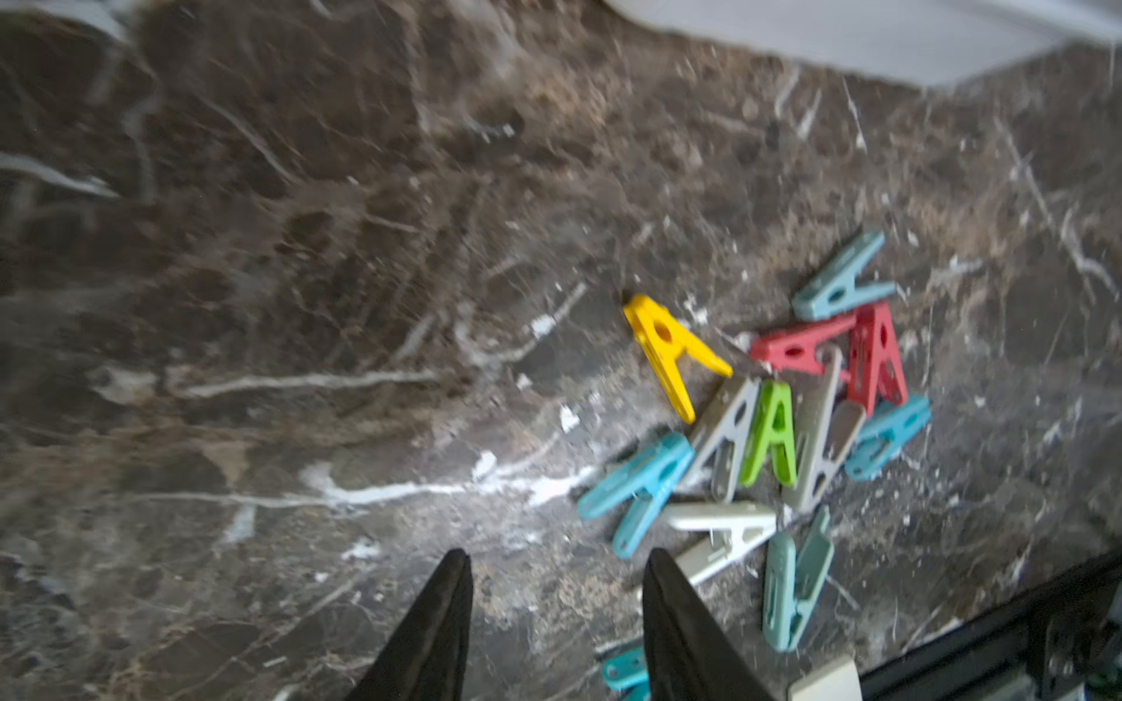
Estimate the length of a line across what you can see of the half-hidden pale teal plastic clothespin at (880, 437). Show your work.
Actual span ~ 5.4 cm
Edges: (847, 474), (920, 396)
Span in the image = sqrt((920 - 847)**2 + (474 - 396)**2) = 107 px
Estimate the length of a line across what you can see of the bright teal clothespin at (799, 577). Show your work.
Actual span ~ 3.0 cm
Edges: (766, 567), (823, 585)
Span in the image = sqrt((823 - 766)**2 + (585 - 567)**2) = 60 px
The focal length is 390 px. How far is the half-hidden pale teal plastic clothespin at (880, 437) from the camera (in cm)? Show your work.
Distance = focal length * actual span / span in the image = 390 * 5.4 / 107 = 19.7 cm
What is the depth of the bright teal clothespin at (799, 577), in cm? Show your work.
Distance = focal length * actual span / span in the image = 390 * 3.0 / 60 = 19.5 cm
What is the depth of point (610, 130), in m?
0.158
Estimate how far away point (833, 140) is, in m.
0.188
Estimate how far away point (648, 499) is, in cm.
17.1
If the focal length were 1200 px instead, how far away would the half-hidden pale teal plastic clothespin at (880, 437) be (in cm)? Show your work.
Distance = focal length * actual span / span in the image = 1200 * 5.4 / 107 = 60.6 cm
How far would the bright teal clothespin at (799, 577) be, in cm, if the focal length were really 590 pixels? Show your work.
Distance = focal length * actual span / span in the image = 590 * 3.0 / 60 = 29.5 cm
